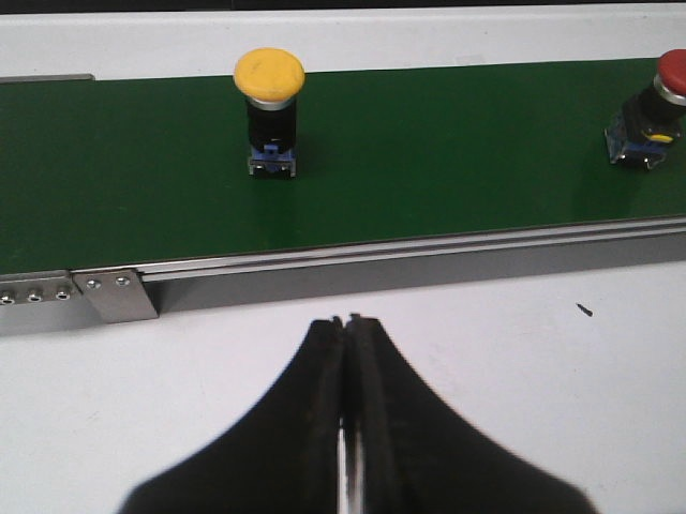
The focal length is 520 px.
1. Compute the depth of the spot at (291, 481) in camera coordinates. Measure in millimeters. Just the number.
61
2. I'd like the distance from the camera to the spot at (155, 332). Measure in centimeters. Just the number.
34.9
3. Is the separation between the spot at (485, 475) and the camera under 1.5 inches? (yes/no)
No.
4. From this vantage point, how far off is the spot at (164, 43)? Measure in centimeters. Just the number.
49.0
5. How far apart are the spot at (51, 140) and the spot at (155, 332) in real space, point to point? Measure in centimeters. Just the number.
14.0
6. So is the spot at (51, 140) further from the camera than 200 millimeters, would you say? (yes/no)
Yes.
